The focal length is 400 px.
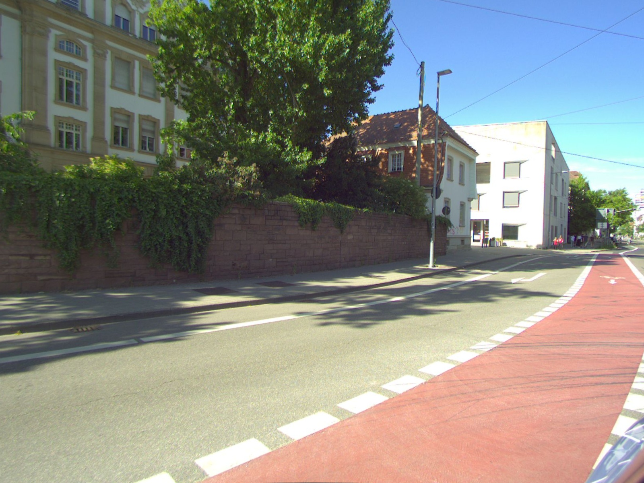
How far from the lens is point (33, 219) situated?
8677 millimetres

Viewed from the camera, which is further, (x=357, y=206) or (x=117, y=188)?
(x=357, y=206)

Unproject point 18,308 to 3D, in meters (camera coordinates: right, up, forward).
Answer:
(-5.57, -1.18, 7.24)

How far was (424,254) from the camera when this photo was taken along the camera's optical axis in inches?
924

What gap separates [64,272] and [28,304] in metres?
1.65

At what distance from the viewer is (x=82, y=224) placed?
918 cm

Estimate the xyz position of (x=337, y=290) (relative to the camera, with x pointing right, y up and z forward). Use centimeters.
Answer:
(42, -131, 1119)

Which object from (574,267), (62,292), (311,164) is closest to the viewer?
(62,292)

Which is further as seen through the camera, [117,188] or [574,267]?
[574,267]

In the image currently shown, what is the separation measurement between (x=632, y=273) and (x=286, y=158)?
587 inches

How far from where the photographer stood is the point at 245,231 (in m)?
12.2

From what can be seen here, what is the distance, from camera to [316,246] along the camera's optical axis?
14.8 m

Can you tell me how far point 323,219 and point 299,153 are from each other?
9.43ft

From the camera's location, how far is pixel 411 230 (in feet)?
71.6

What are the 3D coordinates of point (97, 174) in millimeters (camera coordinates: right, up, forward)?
(-5535, 1589, 9731)

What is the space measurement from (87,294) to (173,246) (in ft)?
7.66

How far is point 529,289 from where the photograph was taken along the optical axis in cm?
1167

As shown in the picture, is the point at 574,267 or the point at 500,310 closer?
the point at 500,310

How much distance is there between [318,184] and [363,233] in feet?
13.9

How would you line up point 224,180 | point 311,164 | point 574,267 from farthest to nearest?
point 574,267, point 311,164, point 224,180

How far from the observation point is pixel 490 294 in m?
10.9

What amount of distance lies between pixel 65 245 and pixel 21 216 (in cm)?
100

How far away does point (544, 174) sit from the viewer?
4395cm
